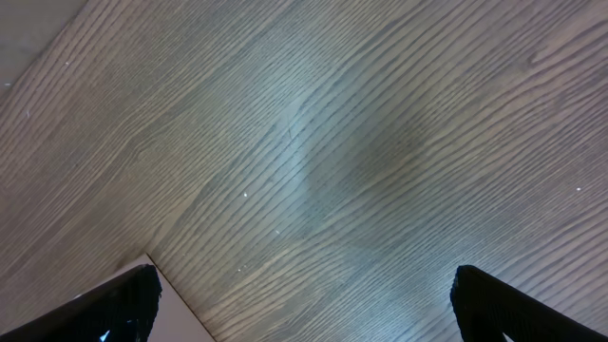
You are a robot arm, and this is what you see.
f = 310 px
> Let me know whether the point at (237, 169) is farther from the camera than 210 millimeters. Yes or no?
yes
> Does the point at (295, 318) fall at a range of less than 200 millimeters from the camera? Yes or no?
no
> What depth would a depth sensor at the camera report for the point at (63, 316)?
The camera is 63 millimeters from the point at (63, 316).
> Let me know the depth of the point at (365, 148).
342 millimeters from the camera.
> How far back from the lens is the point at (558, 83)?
Around 309 millimeters.
